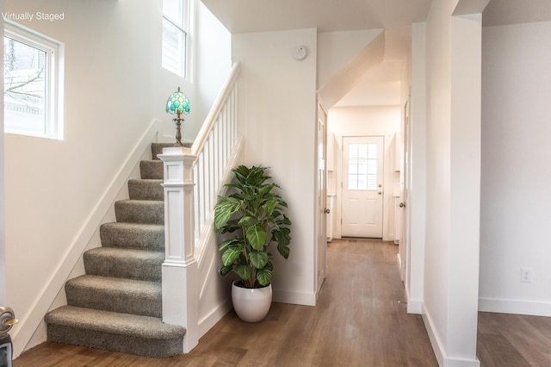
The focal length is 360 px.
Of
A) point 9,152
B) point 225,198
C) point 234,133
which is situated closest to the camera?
point 9,152

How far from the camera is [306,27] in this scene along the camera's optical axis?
3.35 meters

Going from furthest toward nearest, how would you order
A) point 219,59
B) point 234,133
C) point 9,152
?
point 219,59 > point 234,133 > point 9,152

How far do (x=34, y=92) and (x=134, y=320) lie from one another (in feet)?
5.94

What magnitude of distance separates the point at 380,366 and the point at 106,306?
1.96m

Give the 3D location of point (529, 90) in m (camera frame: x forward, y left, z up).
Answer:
(3.15, -2.25, 0.83)

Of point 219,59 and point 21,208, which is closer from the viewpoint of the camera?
point 21,208

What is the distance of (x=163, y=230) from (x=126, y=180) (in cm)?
88

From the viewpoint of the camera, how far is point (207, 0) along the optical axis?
116 inches

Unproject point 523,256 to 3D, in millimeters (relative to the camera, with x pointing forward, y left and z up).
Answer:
(3166, -2213, -648)

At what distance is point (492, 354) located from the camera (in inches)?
94.7

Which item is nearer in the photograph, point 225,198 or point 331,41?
point 225,198

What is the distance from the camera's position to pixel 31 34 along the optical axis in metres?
2.51

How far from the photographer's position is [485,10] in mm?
2893

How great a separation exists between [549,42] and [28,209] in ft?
14.4

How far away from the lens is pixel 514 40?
3.16 m

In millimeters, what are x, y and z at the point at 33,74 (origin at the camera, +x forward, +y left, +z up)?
(2604, 1776, 798)

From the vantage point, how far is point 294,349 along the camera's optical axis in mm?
2488

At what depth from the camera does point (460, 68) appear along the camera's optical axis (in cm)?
208

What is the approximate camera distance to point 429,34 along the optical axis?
118 inches

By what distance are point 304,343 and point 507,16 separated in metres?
3.13

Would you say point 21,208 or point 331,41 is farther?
point 331,41

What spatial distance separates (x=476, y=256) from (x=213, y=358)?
1757 mm
